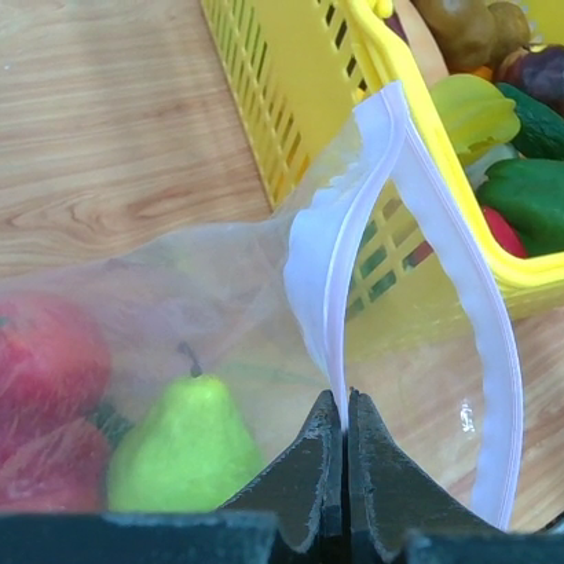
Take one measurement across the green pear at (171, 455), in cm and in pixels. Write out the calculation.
Real span: about 6.8 cm
Edges: (108, 487), (242, 420)
Apparent span = sqrt((242 - 108)^2 + (487 - 420)^2) = 150 px
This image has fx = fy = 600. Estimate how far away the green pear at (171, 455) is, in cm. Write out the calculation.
Distance = focal length * real span / apparent span = 600 * 6.8 / 150 = 27.2 cm
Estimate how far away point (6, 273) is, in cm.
39.2
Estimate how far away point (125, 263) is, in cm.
41.5
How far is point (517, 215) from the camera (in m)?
0.417
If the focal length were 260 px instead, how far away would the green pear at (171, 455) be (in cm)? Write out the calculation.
Distance = focal length * real span / apparent span = 260 * 6.8 / 150 = 11.8 cm
